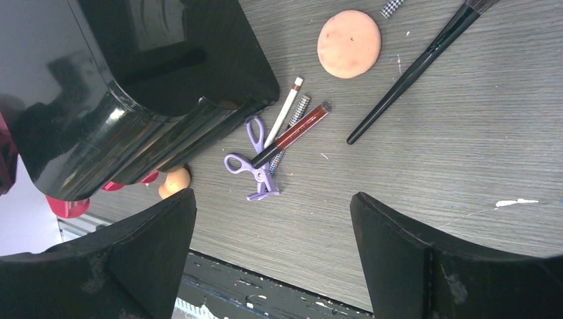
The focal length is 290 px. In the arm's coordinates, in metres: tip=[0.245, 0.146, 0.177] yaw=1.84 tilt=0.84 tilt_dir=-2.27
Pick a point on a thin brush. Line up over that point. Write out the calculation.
Thin brush: pixel (414, 70)
Spot straight below the gripper: (363, 152)
Error right in the image ≈ 0.042 m
Error up in the image ≈ 0.076 m
Image right, in the arm's axes = (cos(yaw), sin(yaw)) = (cos(1.84), sin(1.84)) = (-0.266, 0.964)
Image up, in the arm's axes = (-sin(yaw), cos(yaw)) = (-0.964, -0.266)
Move = error right × image right + error up × image up = 0.042 × (-0.266, 0.964) + 0.076 × (-0.964, -0.266) = (-0.084, 0.020) m
Goal = tip + move = (0.245, 0.146) + (-0.084, 0.020) = (0.161, 0.166) m
Length of the move = √((-0.084)² + 0.020²) = 0.086 m
Already lined up (within 0.02 m)? 0.086 ≥ 0.02, so no
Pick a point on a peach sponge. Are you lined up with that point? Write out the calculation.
Peach sponge: pixel (350, 34)
Spot straight below the gripper: (363, 152)
Error right in the image ≈ -0.013 m
Error up in the image ≈ 0.107 m
Image right, in the arm's axes = (cos(yaw), sin(yaw)) = (cos(1.84), sin(1.84)) = (-0.266, 0.964)
Image up, in the arm's axes = (-sin(yaw), cos(yaw)) = (-0.964, -0.266)
Move = error right × image right + error up × image up = -0.013 × (-0.266, 0.964) + 0.107 × (-0.964, -0.266) = (-0.100, -0.041) m
Goal = tip + move = (0.245, 0.146) + (-0.100, -0.041) = (0.145, 0.105) m
Length of the move = √((-0.100)² + (-0.041)²) = 0.108 m
Lined up (within 0.02 m)? 0.108 ≥ 0.02, so no
